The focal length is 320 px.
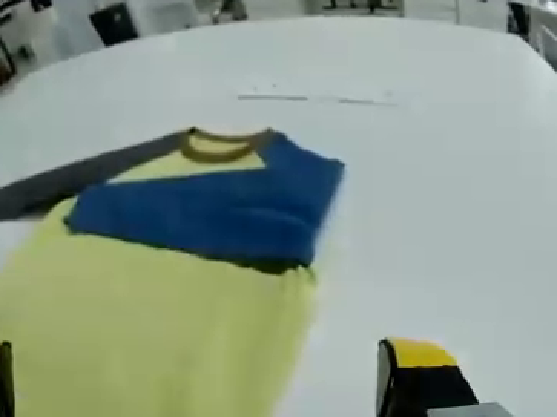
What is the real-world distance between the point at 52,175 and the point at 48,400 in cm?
38.6

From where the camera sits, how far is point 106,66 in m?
0.918

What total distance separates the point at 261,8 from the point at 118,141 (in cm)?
212.2

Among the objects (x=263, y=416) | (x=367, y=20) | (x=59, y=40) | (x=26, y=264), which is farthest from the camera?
(x=59, y=40)

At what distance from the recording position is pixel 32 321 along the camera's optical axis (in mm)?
244

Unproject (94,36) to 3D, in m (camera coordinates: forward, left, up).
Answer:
(2.471, 1.687, 1.718)

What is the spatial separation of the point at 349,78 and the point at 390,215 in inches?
12.80

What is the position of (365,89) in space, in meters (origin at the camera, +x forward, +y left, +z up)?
(0.498, -0.151, 0.189)

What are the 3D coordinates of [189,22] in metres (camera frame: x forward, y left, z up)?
(2.782, 0.786, 1.869)

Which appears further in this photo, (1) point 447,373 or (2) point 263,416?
(2) point 263,416

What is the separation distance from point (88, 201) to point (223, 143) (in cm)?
19.5

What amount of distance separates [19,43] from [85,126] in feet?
20.254

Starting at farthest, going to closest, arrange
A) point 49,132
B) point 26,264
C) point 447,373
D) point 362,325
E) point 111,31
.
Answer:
point 111,31 > point 49,132 > point 26,264 > point 362,325 > point 447,373

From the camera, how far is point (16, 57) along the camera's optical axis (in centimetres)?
407.8

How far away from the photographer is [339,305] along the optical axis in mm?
244

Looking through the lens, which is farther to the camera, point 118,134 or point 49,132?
point 49,132

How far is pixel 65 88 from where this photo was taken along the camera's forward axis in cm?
85.1

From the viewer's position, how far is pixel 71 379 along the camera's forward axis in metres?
0.203

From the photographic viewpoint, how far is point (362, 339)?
0.222 metres

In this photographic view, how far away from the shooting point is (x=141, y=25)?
236.1 cm

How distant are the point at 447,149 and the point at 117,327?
409mm

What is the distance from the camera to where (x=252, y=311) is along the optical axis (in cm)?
24.6
